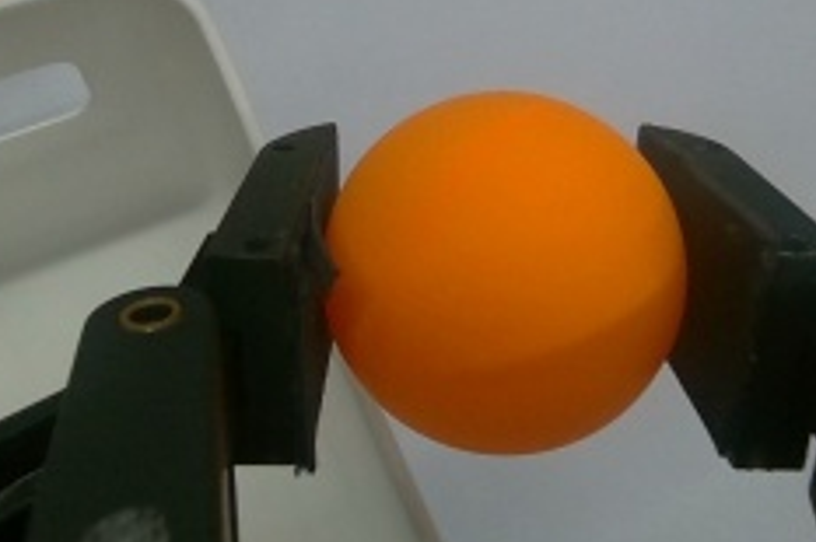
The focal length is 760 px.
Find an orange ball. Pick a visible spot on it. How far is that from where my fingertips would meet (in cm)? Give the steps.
Where the fingertips would meet: pixel (474, 229), depth ≈ 11.4 cm
Orange ball: pixel (506, 239), depth ≈ 8.1 cm
Ahead = object depth − fingertip depth = 8.1 − 11.4 = -3.3 cm
Right of the fingertips ≈ 0.1 cm
Down from the fingertips ≈ -0.1 cm
Distance = √(ahead² + right² + down²) = √((-3.3)² + 0.1² + (-0.1)²) = 3.3 cm
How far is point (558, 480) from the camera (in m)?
0.218
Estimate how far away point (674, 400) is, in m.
0.231
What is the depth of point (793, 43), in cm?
29.5
